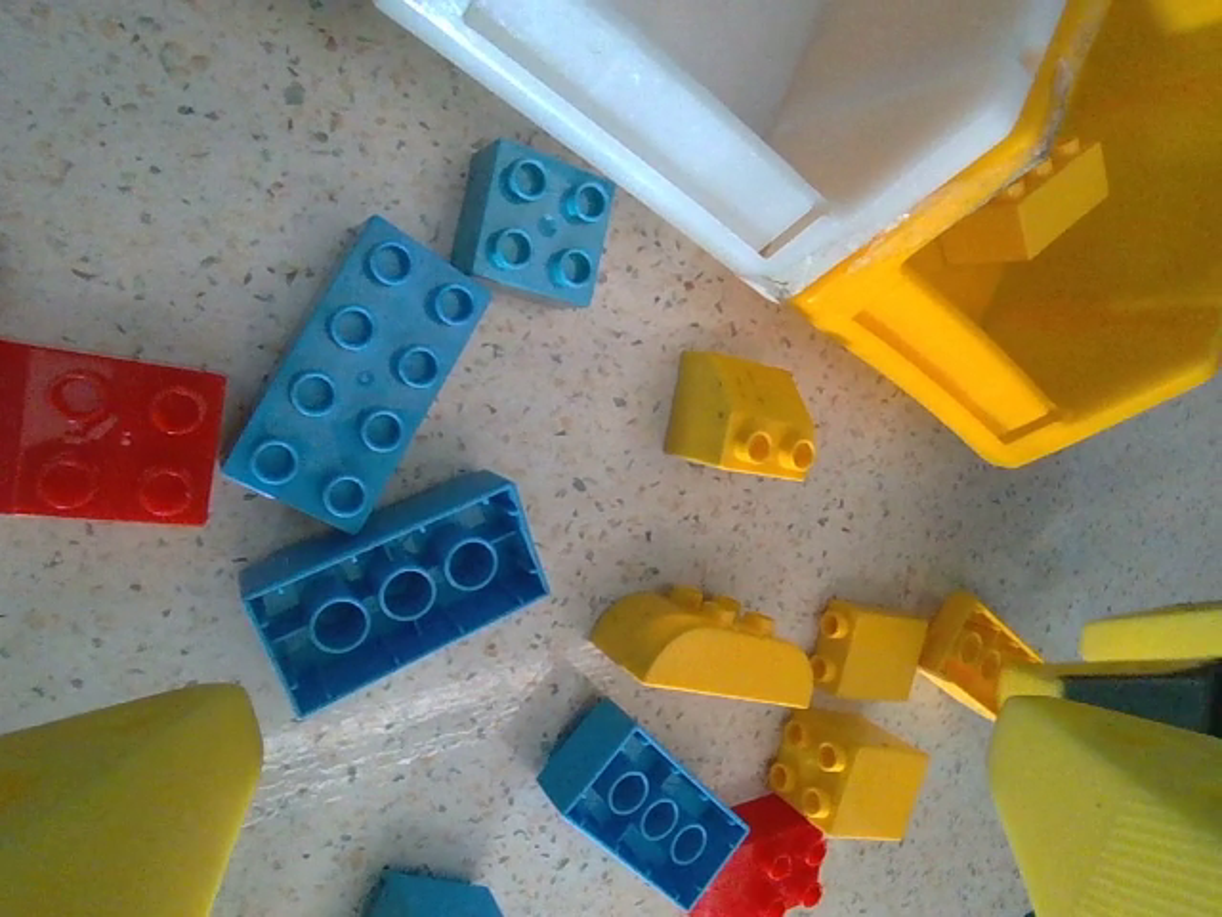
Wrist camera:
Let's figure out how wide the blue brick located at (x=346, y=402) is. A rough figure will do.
3 cm

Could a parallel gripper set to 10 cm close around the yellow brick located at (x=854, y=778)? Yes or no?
yes

